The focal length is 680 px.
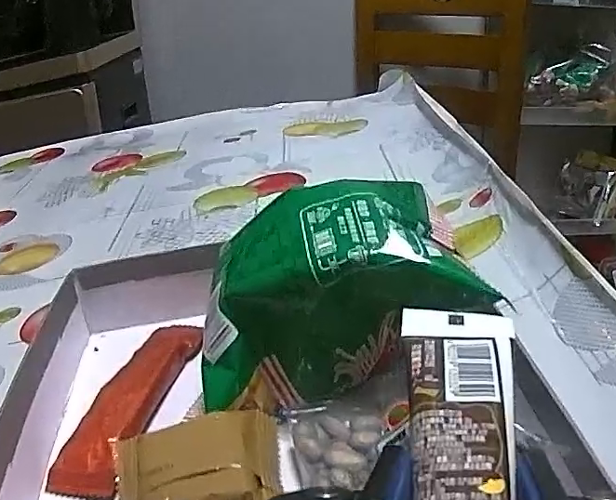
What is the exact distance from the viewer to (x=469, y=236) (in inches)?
15.49

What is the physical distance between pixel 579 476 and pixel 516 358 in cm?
5.6

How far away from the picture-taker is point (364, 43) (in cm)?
152.2

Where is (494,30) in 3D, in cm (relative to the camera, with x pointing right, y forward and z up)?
(36.2, 132.0, 45.2)

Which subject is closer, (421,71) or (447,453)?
(447,453)

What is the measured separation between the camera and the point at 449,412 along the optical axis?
15.2 centimetres

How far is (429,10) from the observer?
1.399 meters

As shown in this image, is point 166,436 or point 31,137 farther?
point 31,137

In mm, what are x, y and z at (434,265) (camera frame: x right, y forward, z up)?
(44, 238, -5)

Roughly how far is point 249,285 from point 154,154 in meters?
0.492

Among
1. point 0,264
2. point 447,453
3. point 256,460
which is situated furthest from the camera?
point 0,264

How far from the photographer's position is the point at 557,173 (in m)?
1.526

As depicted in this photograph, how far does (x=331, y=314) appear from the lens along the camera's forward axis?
252 mm

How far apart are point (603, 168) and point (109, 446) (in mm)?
1440

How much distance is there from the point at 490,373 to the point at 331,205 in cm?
12.0

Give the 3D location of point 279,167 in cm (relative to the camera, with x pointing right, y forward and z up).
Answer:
(-2.6, 60.0, 7.1)

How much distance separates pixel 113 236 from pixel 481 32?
1.141 metres

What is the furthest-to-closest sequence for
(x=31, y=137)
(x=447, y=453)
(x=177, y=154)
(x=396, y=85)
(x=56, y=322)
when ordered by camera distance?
(x=31, y=137) > (x=396, y=85) > (x=177, y=154) > (x=56, y=322) > (x=447, y=453)

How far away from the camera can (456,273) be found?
0.778 ft

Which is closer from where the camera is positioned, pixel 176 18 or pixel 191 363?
pixel 191 363

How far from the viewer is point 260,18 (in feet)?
5.046

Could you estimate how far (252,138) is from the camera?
706mm

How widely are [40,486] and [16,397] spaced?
3.7 centimetres
